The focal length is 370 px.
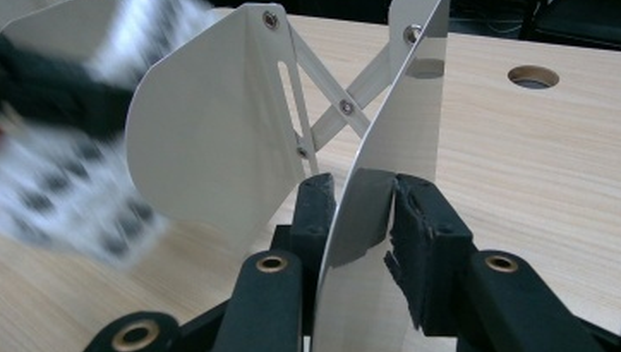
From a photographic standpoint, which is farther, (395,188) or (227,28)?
(227,28)

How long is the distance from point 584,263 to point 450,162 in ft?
0.396

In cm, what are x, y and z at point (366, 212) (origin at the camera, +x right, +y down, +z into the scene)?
(1.4, 0.9, 9.0)

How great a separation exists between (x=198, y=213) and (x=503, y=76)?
0.357 metres

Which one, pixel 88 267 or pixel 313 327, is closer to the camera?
pixel 313 327

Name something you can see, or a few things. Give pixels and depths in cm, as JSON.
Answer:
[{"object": "cloth", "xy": [71, 198], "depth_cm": 15.3}]

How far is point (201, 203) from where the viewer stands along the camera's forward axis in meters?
0.188

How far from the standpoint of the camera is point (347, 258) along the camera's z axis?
0.283 feet

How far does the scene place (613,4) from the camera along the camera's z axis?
0.934m

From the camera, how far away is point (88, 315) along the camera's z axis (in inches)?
10.07

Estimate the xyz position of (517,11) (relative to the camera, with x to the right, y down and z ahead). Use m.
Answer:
(1.025, -0.817, 1.790)

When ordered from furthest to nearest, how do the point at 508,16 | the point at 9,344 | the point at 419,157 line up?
the point at 508,16 → the point at 9,344 → the point at 419,157

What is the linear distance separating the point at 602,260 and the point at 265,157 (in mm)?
221

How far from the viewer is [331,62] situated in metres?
0.468

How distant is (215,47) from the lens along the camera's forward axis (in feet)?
0.564

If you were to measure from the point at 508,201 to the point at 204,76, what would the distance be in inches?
8.95

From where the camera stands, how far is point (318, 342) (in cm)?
7.9

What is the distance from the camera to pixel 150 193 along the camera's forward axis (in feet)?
0.523
